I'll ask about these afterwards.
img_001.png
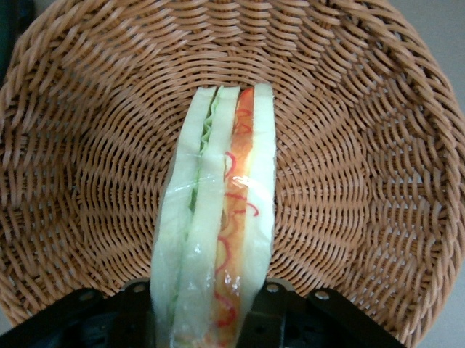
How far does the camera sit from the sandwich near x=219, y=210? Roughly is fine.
Its depth is about 0.12 m.
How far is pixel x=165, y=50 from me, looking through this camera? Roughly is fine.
The camera is 0.19 m from pixel x=165, y=50.
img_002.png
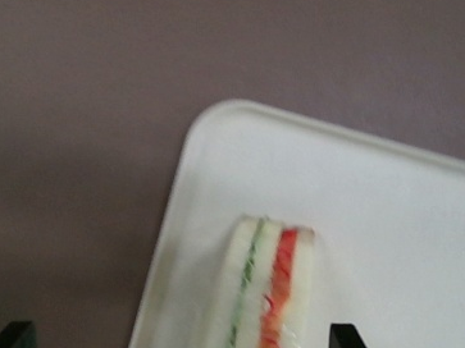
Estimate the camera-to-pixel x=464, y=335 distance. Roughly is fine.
Close to 0.32 m.
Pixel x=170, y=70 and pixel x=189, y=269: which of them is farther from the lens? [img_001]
Pixel x=170, y=70 is deeper.
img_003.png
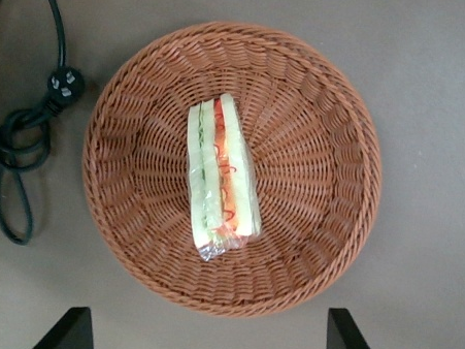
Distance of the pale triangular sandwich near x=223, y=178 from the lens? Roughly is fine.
About 0.35 m.
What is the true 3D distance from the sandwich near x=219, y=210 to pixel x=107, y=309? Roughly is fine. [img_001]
Around 0.06 m, point to point.
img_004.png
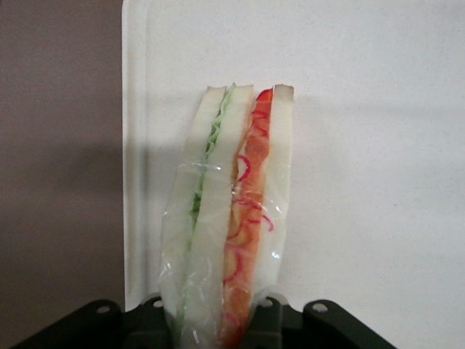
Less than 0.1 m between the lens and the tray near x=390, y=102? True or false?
false
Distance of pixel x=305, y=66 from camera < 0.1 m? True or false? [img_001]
false
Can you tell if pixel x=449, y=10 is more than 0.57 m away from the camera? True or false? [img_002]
false
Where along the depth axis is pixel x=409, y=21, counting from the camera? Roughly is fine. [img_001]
0.20 m.
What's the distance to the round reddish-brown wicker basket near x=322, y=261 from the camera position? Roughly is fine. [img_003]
It's about 0.41 m away.
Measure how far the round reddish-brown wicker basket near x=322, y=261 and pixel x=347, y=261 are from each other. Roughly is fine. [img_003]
Straight line: 0.03 m.
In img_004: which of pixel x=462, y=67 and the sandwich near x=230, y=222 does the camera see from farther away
Pixel x=462, y=67 is deeper.
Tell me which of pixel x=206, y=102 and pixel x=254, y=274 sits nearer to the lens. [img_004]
Pixel x=254, y=274 is the nearer one.
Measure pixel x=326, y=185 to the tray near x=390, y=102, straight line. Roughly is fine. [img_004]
Straight line: 0.06 m.
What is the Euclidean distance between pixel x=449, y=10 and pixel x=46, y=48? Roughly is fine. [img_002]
Around 0.26 m, point to point.
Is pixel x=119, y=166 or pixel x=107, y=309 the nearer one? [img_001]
Going with pixel x=107, y=309.
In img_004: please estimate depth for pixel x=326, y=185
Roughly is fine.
The camera is 0.20 m from pixel x=326, y=185.
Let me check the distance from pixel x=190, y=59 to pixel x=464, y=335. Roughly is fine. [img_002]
It comes to 0.25 m.
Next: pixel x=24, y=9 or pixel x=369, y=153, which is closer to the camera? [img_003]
Closer: pixel x=369, y=153
